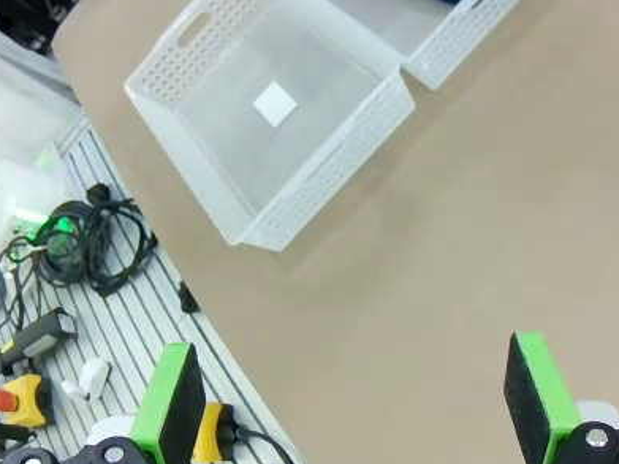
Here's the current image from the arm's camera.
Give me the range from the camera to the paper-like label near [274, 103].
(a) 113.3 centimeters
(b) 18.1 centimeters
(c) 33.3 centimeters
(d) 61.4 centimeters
(d)
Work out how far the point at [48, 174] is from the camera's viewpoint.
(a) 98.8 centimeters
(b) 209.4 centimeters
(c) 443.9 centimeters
(a)
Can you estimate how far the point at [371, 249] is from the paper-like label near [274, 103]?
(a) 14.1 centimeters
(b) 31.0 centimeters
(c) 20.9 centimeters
(c)
